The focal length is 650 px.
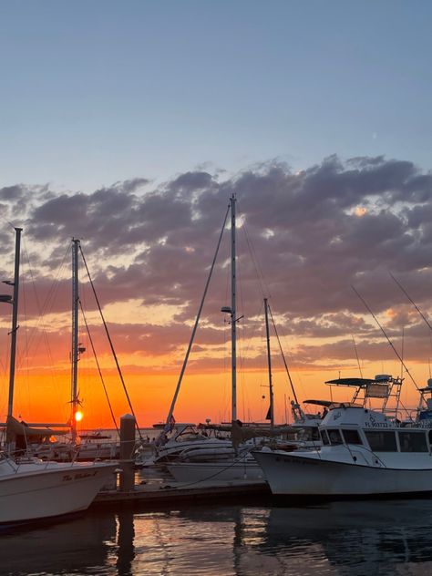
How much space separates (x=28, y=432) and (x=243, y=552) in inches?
802

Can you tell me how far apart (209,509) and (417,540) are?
30.7 ft

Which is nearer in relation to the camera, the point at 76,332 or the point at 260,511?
the point at 260,511

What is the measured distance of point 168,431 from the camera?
1535 inches

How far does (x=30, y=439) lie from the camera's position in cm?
3950

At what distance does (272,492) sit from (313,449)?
31.1 feet

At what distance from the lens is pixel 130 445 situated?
1082 inches

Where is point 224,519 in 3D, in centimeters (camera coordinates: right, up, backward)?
(32, -859, -2419)

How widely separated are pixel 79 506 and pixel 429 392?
22026 mm

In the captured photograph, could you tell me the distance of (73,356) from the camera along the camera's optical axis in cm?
4553

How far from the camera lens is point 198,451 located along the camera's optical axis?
3678cm

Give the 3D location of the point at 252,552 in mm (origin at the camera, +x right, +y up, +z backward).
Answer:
(1039, -7453, -18375)

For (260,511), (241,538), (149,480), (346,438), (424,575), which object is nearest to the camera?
(424,575)

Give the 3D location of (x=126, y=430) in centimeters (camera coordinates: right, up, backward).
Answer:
(-382, -607, -2777)

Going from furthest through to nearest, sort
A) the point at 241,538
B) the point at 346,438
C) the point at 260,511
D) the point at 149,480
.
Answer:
1. the point at 149,480
2. the point at 346,438
3. the point at 260,511
4. the point at 241,538

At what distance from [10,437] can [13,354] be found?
388cm

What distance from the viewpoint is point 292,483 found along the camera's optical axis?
95.6ft

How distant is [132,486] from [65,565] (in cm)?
1066

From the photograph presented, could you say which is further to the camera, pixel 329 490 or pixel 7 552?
pixel 329 490

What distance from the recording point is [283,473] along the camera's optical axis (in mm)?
29094

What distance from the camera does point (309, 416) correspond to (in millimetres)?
53906

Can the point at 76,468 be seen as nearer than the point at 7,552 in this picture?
No

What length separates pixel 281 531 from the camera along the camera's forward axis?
853 inches
